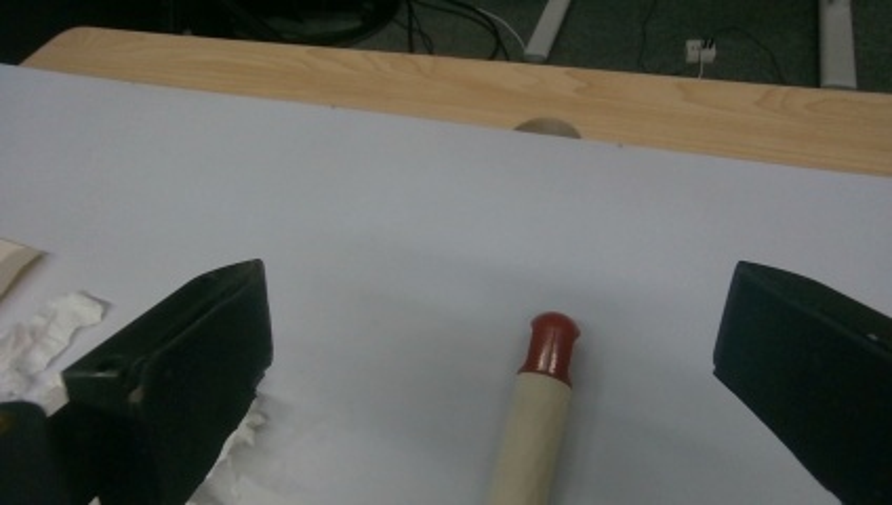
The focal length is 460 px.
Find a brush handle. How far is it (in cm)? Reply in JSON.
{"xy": [535, 432], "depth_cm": 17.8}
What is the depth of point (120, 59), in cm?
45.3
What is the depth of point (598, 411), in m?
0.195
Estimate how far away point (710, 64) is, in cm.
126.0
